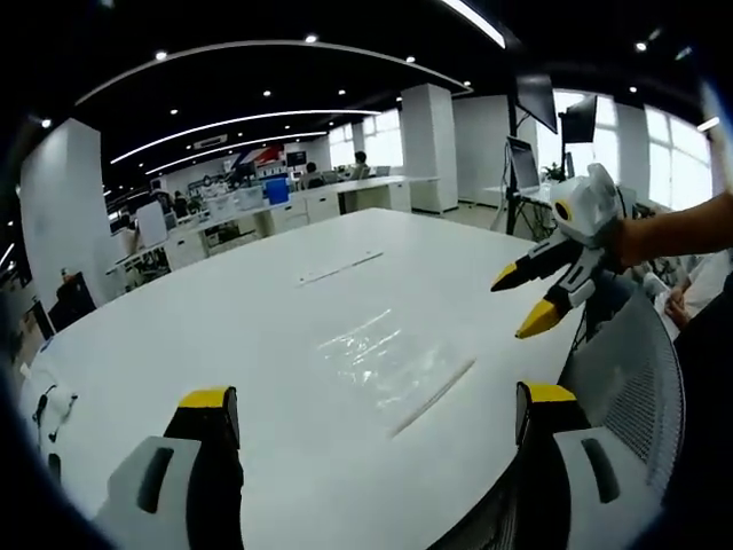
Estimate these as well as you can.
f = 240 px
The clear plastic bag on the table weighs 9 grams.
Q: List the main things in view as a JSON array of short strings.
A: ["white table", "clear plastic bag", "thin white strip", "yellow-tipped grippers", "mesh chair", "monitors", "blue container", "people", "pillars", "windows", "ceiling lights"]
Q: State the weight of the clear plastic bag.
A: 9 grams
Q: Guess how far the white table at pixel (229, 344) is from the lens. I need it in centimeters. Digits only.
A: 40.3
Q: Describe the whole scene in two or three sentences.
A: A wide-angle view shows a large white table in an open office with a dark ceiling and bright strip lights. A clear plastic bag and a thin strip lie on the table, with yellow-tipped grippers around it, one of them by a person's arm at the right. Desks, people, pillars and windows are visible in the background.
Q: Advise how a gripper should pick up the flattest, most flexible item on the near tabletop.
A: Pinch it gently by an edge.
